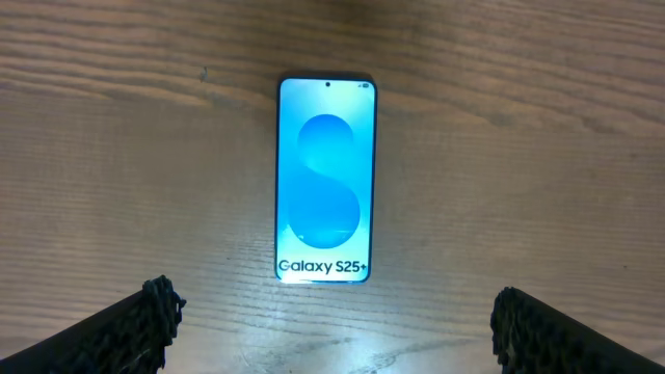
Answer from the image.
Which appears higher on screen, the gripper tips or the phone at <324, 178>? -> the phone at <324, 178>
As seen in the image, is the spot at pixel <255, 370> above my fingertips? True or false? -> false
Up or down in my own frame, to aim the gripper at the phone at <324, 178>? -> down
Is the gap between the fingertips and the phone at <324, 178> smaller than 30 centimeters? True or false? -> true
